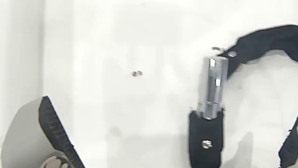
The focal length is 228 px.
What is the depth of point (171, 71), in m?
0.215
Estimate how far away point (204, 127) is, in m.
0.179
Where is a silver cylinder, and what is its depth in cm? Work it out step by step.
Position in the image: (213, 82)
Opposite edges: (207, 119), (217, 55)
Size in the image = √((217 - 207)² + (119 - 55)²) = 65 px
Actual size ≈ 5.1 cm
Distance = focal length × actual size / size in the image = 228 × 5.1 / 65 = 17.9 cm
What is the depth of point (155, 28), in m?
0.225
